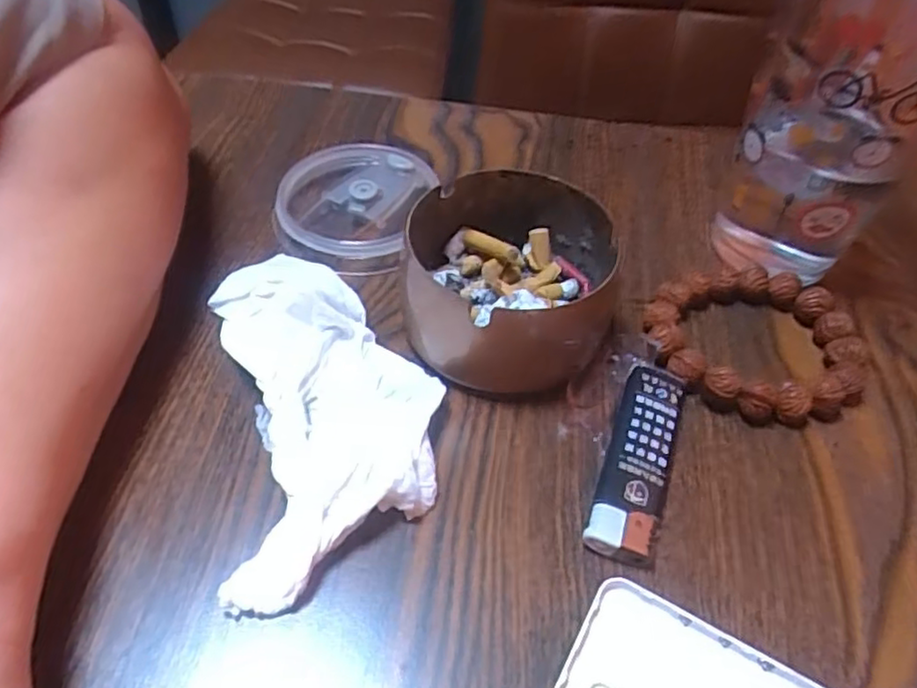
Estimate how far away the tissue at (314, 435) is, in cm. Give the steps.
Opposite edges: (280, 253), (293, 605)
Actual span ≈ 13.1 cm
Span in the image = sqrt((293 - 280)^2 + (605 - 253)^2) = 352 px
Focal length ≈ 680 px
Distance = focal length * actual span / span in the image = 680 * 13.1 / 352 = 25.3 cm
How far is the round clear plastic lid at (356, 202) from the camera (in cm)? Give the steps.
Opposite edges: (279, 184), (438, 184)
Actual span ≈ 7.9 cm
Span in the image = 438 - 279 = 159 px
Distance = focal length * actual span / span in the image = 680 * 7.9 / 159 = 33.8 cm
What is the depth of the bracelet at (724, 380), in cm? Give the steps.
Opposite edges: (649, 341), (864, 341)
Actual span ≈ 9.1 cm
Span in the image = 864 - 649 = 215 px
Distance = focal length * actual span / span in the image = 680 * 9.1 / 215 = 28.8 cm
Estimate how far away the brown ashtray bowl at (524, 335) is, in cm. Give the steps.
Opposite edges: (510, 169), (510, 395)
Actual span ≈ 9.4 cm
Span in the image = 395 - 169 = 226 px
Distance = focal length * actual span / span in the image = 680 * 9.4 / 226 = 28.3 cm
